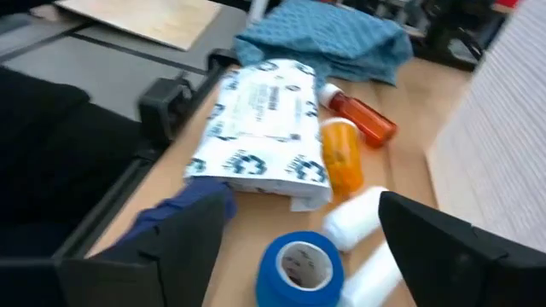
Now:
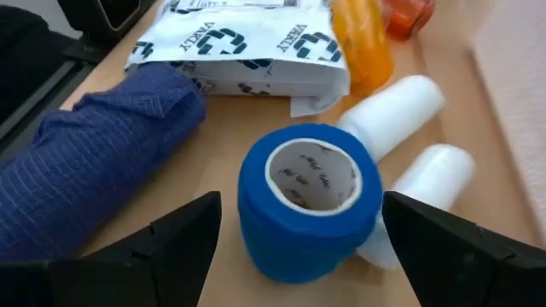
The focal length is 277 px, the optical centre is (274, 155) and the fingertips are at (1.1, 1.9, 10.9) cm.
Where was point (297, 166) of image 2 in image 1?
[295, 255]
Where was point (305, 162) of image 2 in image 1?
[300, 253]
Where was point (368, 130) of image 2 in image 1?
[343, 228]
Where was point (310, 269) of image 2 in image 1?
out of view
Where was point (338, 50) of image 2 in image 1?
[324, 173]
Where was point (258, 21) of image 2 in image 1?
[273, 151]
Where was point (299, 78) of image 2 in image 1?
[298, 188]
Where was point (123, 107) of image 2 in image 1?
[186, 209]
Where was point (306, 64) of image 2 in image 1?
[303, 183]
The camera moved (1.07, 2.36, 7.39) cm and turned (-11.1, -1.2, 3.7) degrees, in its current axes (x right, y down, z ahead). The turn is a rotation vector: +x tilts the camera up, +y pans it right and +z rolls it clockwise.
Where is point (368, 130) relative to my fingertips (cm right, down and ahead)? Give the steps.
In image 1: (343, 228)
Lens distortion: small
Corrected for the turn = (343, 228) rotated by (11.1, 1.2, -3.7) degrees = (350, 168)
Disparity in y = 168 - 130 = 38 px
Pixels from centre = 168 - 155 = 13 px
Depth = (focal length · move down - pixels from centre · move ahead) / disparity = (277 · 2.36 - 13 · 7.39) / 38 = (653.72 - 96.07) / 38 = 557.65 / 38 = 14.7 cm
Right of the camera = (x - centre x) · depth / focal length = (368 - 274) · 14.7 / 277 = 5.0 cm
Down from the camera = (y - centre y) · depth / focal length = (130 - 155) · 14.7 / 277 = -1.3 cm
From the fingertips = (right, down, depth) - fingertips = (5.0, -1.3, 14.7) - (1.1, 1.9, 10.9) = (3.9, -3.2, 3.8) cm
Is that point where the fingertips would close? no
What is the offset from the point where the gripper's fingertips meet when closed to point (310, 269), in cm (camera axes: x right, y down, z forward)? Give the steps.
In image 1: out of view, so can't triangulate
Depth by eye ≈ 9.6 cm
Right of the camera = (x - centre x) · depth / focal length = (310 - 274) · 9.6 / 277 = 1.2 cm
Down from the camera = (y - centre y) · depth / focal length = (269 - 155) · 9.6 / 277 = 4.0 cm
From the fingertips = (right, down, depth) - fingertips = (1.2, 4.0, 9.6) - (1.1, 1.9, 10.9) = (0.1, 2.1, -1.3) cm
Is that point where the fingertips would close? maybe
